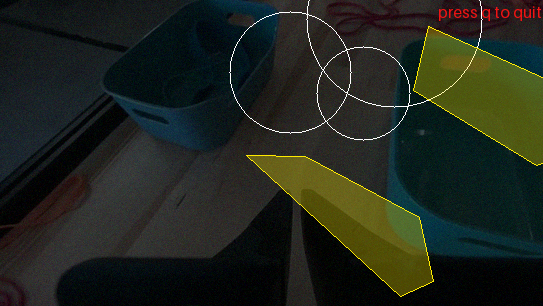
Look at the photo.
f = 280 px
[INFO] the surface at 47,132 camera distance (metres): 1.53
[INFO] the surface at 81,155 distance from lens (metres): 0.24
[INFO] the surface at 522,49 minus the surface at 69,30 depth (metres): -2.06
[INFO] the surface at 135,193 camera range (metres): 0.21
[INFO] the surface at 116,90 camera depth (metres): 0.22
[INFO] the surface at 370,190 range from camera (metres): 0.20
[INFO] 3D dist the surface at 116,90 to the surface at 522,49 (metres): 0.30
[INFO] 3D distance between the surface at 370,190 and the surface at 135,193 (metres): 0.18
